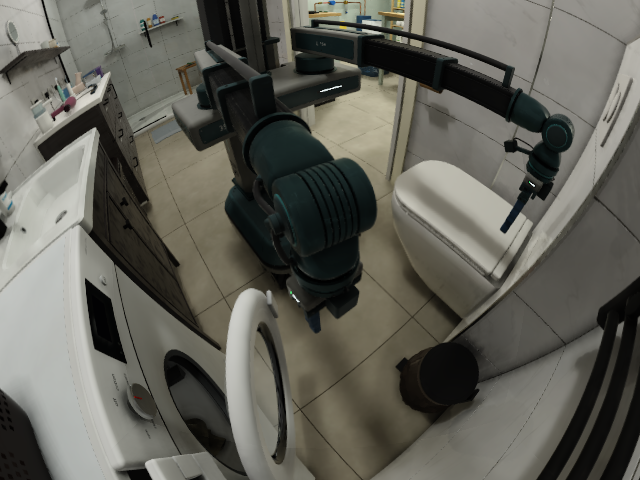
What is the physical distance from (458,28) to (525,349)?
1.123 meters

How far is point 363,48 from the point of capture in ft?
1.756

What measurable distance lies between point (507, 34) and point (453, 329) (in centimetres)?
119.5

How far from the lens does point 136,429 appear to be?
0.189 meters

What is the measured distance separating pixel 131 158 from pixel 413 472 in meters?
2.163

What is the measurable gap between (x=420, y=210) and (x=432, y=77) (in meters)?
0.435

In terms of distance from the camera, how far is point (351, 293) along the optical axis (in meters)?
0.273

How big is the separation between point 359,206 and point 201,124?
58.0cm

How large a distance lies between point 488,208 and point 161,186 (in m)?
2.004

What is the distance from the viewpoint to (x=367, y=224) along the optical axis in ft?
0.645

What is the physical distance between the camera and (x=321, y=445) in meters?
0.758

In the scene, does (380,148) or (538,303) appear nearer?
(538,303)

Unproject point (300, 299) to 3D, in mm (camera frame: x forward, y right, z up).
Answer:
(269, -20, -61)

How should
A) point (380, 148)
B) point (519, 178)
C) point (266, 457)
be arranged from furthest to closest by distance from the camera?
point (380, 148), point (519, 178), point (266, 457)

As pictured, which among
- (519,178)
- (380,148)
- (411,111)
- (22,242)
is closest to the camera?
(22,242)

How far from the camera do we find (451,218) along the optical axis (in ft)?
2.540

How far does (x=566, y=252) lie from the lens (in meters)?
0.333

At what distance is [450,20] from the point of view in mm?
697

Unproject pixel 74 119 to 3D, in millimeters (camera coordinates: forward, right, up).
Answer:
(843, -1260, 619)

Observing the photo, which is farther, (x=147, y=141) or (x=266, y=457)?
(x=147, y=141)

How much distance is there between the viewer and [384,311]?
3.548ft

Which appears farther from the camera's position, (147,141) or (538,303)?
(147,141)

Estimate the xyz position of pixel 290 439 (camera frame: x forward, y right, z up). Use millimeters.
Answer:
(516, -72, -485)
